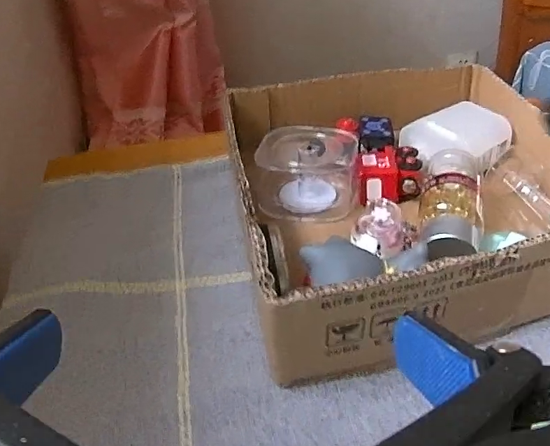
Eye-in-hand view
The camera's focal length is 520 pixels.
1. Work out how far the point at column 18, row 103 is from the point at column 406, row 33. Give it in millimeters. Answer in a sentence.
A straight line from the point at column 18, row 103 to the point at column 406, row 33 would be 921 mm long.
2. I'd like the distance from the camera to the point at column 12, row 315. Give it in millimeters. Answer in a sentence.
The depth of the point at column 12, row 315 is 333 mm.
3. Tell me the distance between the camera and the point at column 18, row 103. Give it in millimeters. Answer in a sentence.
The range from the camera to the point at column 18, row 103 is 568 mm.
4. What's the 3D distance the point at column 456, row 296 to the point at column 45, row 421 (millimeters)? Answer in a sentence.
The estimated distance from the point at column 45, row 421 to the point at column 456, row 296 is 243 mm.
